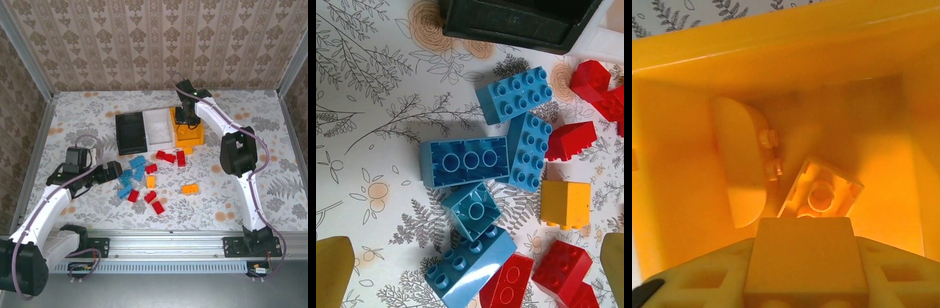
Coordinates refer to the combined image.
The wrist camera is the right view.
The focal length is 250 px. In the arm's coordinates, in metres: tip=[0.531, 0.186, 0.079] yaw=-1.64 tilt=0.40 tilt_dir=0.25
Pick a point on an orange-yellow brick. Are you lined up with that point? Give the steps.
Orange-yellow brick: pixel (806, 257)
Spot straight below the gripper: (804, 249)
Offset right in the image ≈ 0.004 m
Offset up in the image ≈ 0.006 m, after correcting for the viewing angle (in raw pixels, the point is below the landing spot)
Image right, in the arm's axes = (cos(yaw), sin(yaw)) = (cos(-1.64), sin(-1.64)) = (-0.069, -0.998)
Image up, in the arm's axes = (-sin(yaw), cos(yaw)) = (0.998, -0.069)
Move = offset right × image right + offset up × image up = 0.004 × (-0.069, -0.998) + 0.006 × (0.998, -0.069) = (0.006, -0.004) m
Target = tip + move = (0.531, 0.186) + (0.006, -0.004) = (0.537, 0.182) m
Distance to move = √(0.006² + (-0.004)²) = 0.007 m
Lined up (within 0.02 m)? 0.007 < 0.02, so yes
